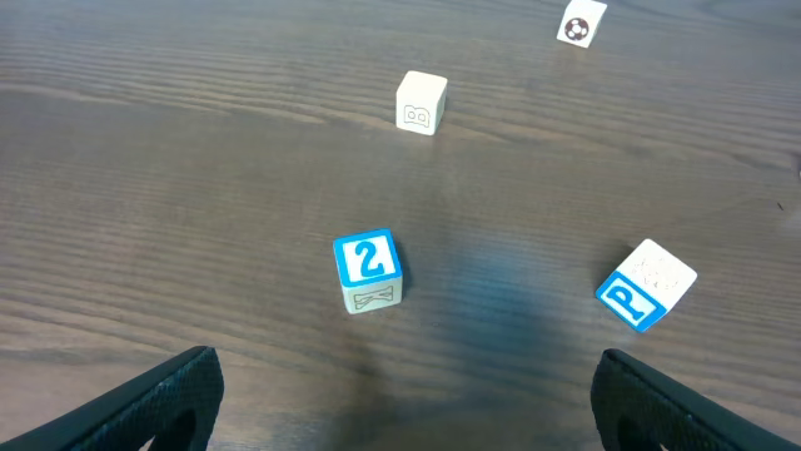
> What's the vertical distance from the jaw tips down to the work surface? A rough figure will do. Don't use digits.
one hundred eight millimetres
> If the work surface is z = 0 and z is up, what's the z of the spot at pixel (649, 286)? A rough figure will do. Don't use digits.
thirty millimetres
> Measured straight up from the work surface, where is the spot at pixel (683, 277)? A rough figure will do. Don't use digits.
thirty-one millimetres
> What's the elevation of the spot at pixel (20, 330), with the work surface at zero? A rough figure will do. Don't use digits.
zero millimetres
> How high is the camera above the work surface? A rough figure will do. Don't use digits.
two hundred six millimetres
